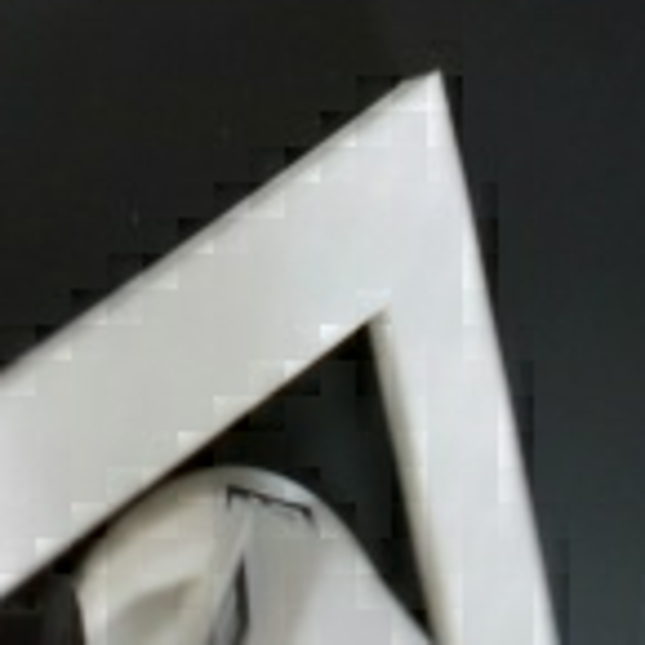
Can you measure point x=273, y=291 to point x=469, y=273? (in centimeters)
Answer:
3.8 cm
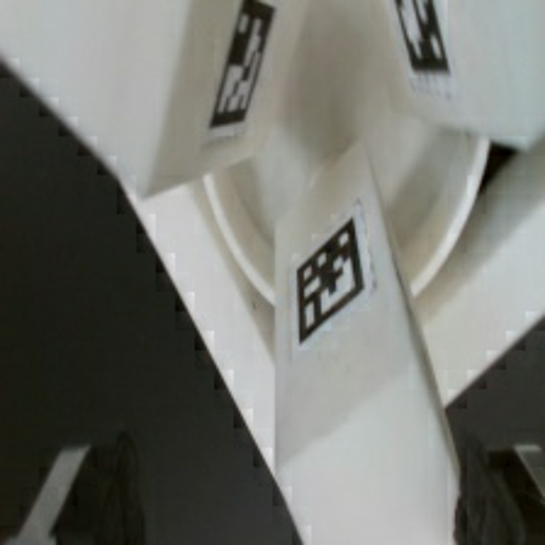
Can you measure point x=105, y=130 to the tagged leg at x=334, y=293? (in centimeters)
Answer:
6.2 cm
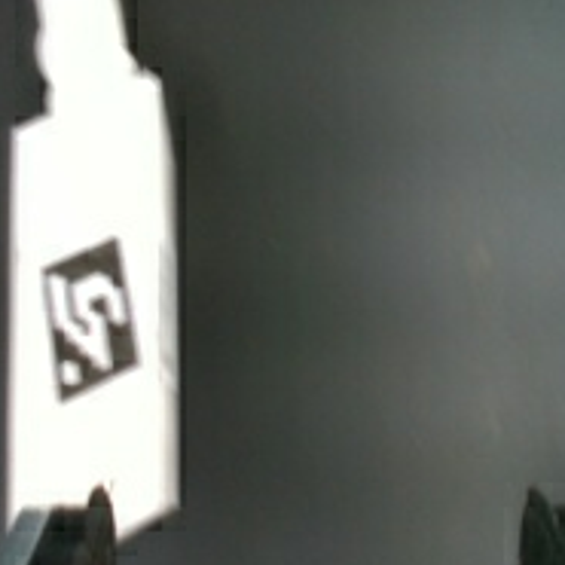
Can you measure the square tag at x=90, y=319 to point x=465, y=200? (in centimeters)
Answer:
12.7 cm
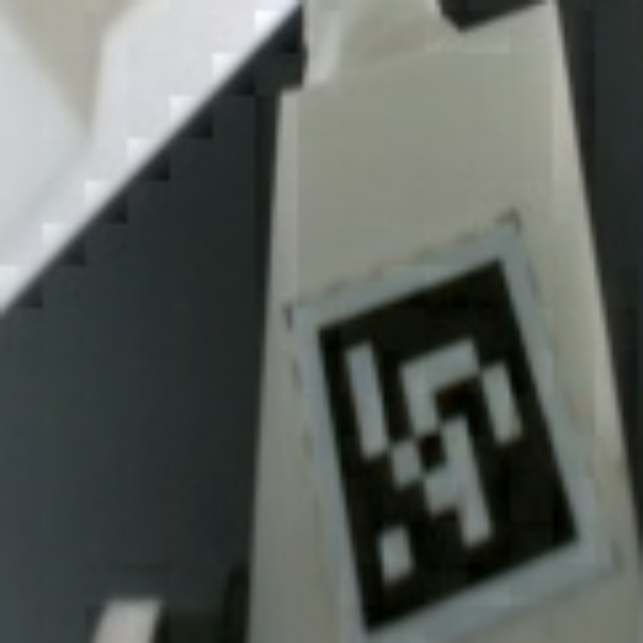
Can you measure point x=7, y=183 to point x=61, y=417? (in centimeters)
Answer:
15.4 cm
